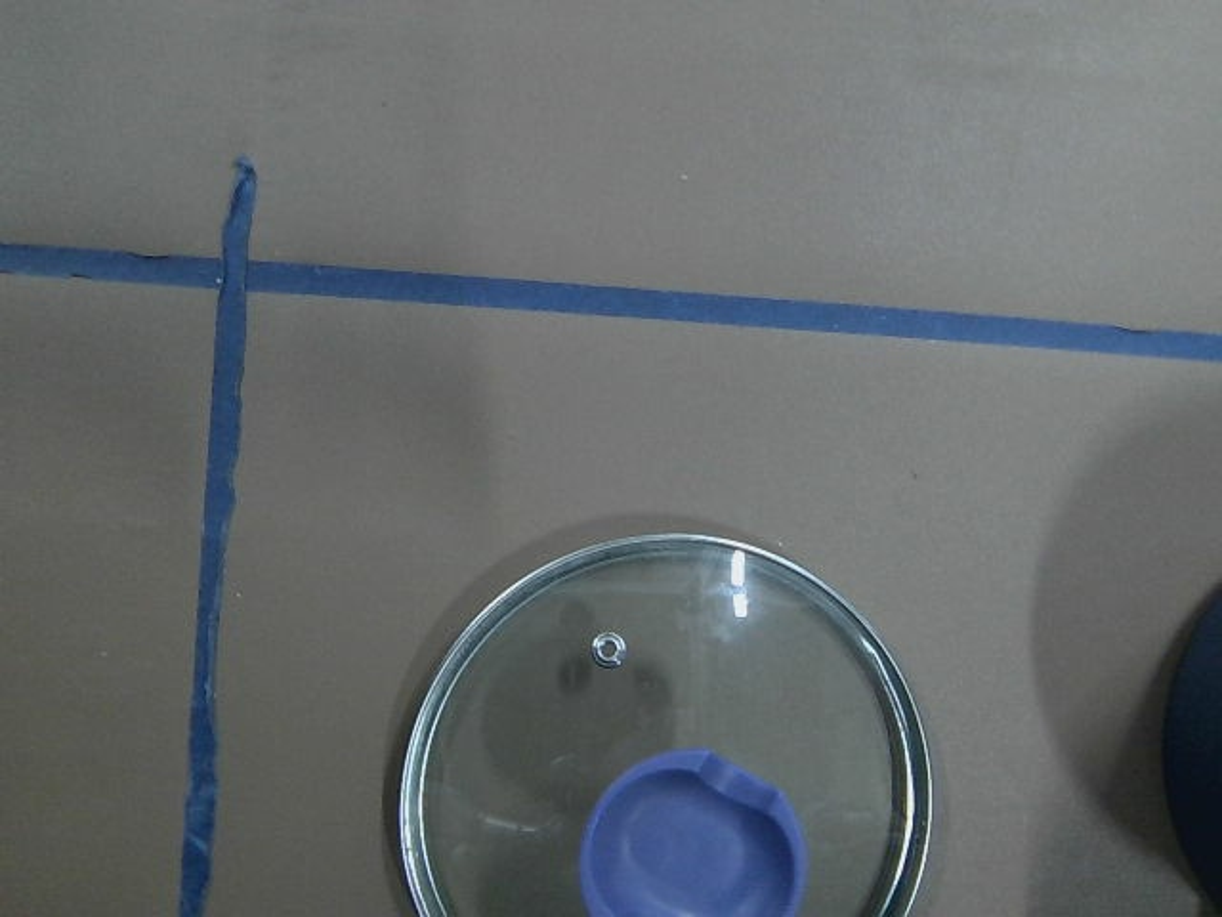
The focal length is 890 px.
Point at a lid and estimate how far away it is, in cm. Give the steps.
Pixel: (634, 650)
Endpoints: (415, 725), (919, 725)
Size in the image = 919 - 415 = 504 px
Physical size ≈ 16.7 cm
Distance from the camera = focal length · physical size / size in the image = 890 · 16.7 / 504 = 29.5 cm
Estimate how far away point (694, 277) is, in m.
0.297
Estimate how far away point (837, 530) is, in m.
0.301
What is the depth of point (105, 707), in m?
0.280
